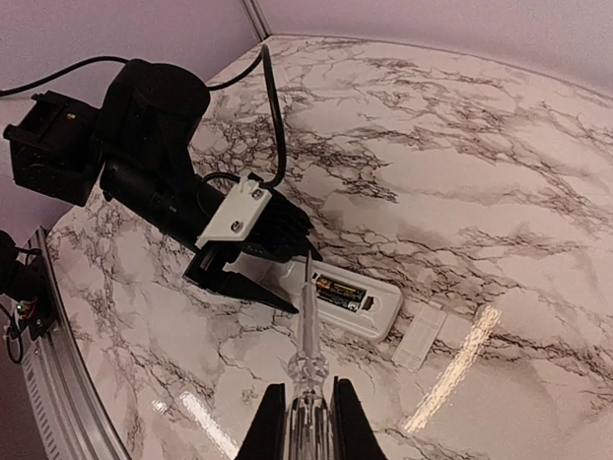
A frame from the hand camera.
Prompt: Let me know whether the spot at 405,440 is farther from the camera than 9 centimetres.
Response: yes

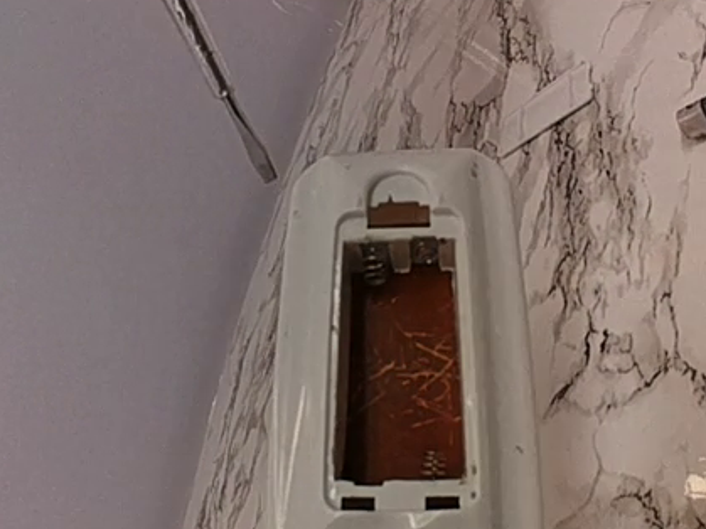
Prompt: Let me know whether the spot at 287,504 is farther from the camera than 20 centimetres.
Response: no

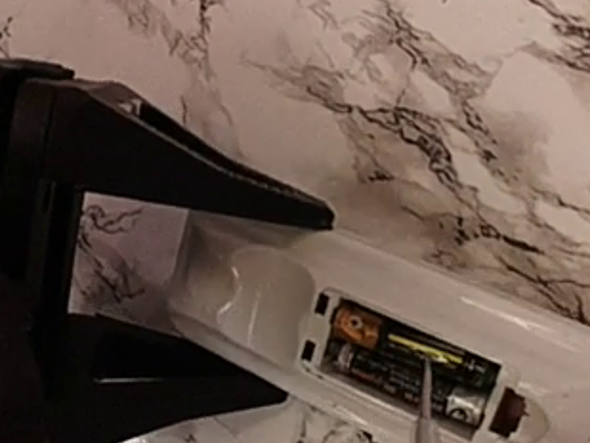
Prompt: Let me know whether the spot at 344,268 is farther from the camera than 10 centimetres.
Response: yes

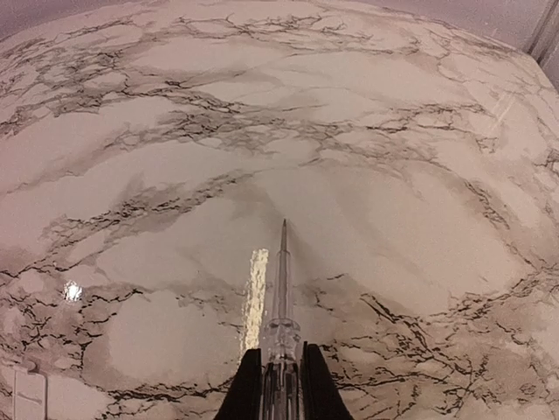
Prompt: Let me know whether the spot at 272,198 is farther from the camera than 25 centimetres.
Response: no

